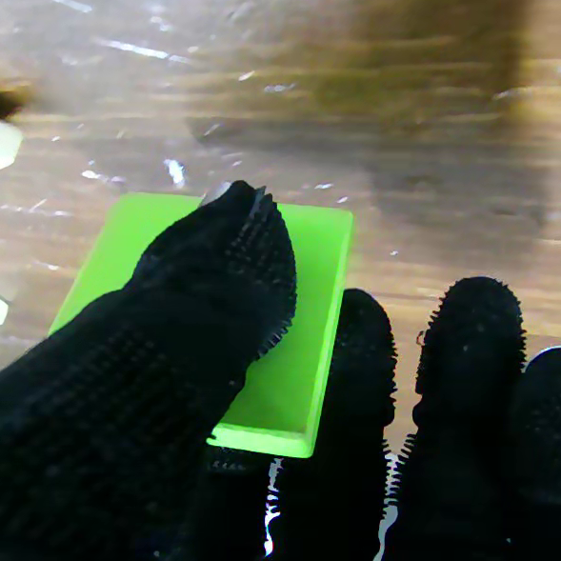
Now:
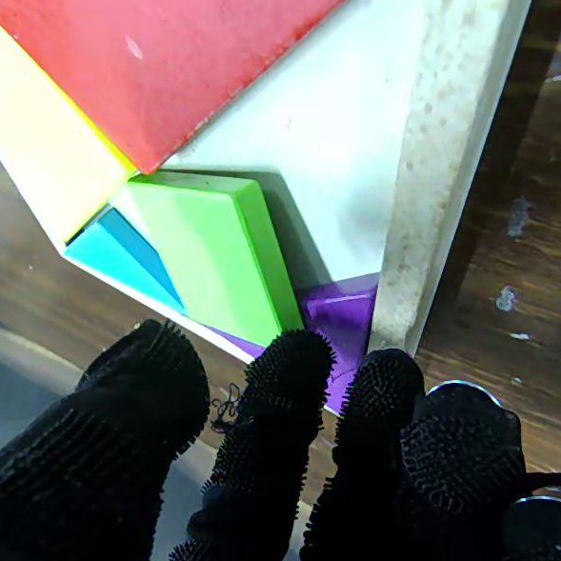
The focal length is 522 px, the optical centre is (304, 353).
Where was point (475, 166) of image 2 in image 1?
out of view
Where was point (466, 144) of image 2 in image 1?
out of view
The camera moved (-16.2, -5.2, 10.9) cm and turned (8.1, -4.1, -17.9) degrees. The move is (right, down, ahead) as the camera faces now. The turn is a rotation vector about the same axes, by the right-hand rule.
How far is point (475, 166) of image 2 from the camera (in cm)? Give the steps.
In image 1: out of view, so can't triangulate
Depth by eye ≈ 8.8 cm
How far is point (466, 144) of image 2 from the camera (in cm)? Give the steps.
In image 1: out of view, so can't triangulate
Depth by eye ≈ 7.6 cm
